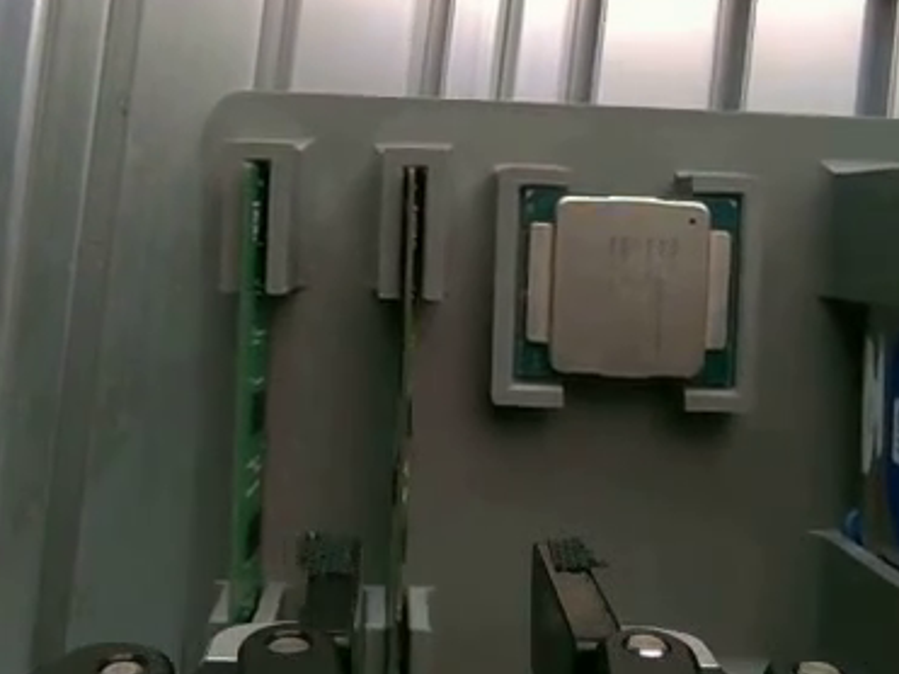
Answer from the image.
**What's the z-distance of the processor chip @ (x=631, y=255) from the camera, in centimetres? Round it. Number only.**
23

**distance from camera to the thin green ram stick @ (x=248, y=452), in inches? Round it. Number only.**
9

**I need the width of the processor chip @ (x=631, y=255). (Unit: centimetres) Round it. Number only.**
4

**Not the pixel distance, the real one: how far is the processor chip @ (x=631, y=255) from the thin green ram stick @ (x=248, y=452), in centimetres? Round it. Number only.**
10

